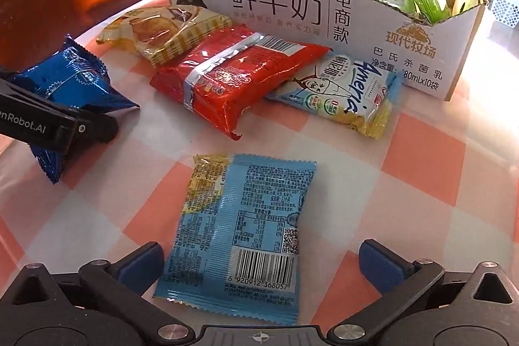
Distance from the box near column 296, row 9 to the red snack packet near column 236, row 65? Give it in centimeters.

Around 7.7 cm.

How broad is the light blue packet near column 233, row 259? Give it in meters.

Probably around 0.059 m.

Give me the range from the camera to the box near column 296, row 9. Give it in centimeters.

Close to 20.6 cm.

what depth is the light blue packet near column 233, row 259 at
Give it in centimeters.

Its depth is about 13.5 cm.

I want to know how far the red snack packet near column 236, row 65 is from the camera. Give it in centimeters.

The camera is 17.9 cm from the red snack packet near column 236, row 65.

